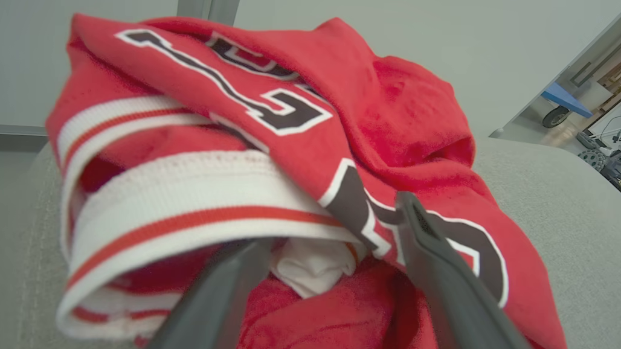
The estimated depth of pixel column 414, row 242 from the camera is 83 millimeters.
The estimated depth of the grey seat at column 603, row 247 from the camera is 357 millimeters.
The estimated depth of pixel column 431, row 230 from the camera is 87 millimeters.
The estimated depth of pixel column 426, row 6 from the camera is 524 millimeters.
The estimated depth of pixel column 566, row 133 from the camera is 2364 millimeters.
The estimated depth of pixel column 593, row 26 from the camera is 708 millimeters.
